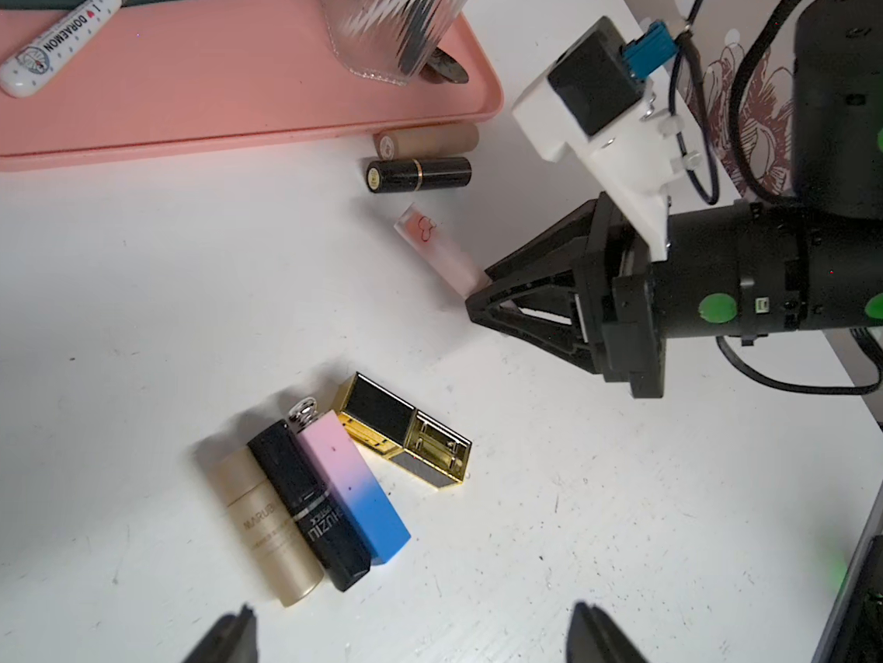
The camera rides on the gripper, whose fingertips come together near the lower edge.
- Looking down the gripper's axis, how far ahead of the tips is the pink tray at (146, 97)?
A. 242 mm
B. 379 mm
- A
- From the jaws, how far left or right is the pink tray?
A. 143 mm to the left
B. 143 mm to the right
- A
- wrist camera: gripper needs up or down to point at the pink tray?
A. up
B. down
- A
